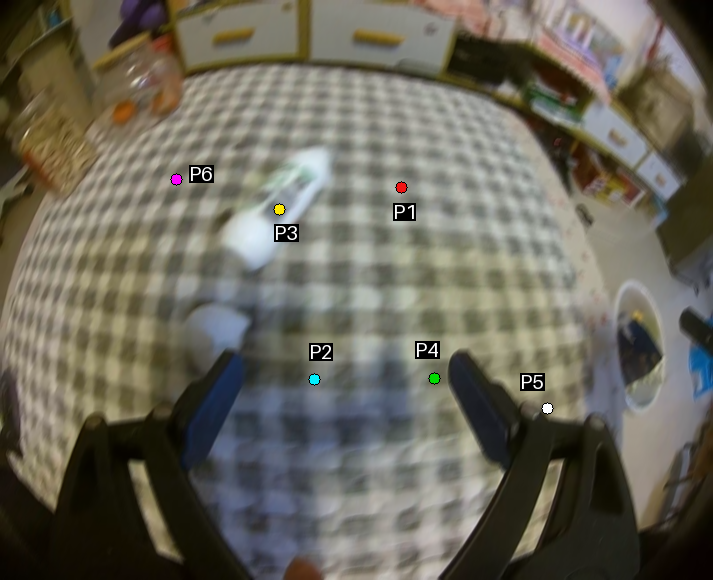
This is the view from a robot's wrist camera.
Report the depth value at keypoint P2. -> 0.154 metres.
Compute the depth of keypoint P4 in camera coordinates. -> 0.158 metres.
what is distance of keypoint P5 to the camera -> 0.148 metres.
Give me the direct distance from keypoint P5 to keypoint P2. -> 0.174 metres.
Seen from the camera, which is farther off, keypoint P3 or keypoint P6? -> Keypoint P6.
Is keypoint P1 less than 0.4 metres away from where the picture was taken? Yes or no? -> Yes.
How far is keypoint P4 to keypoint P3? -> 0.143 metres.
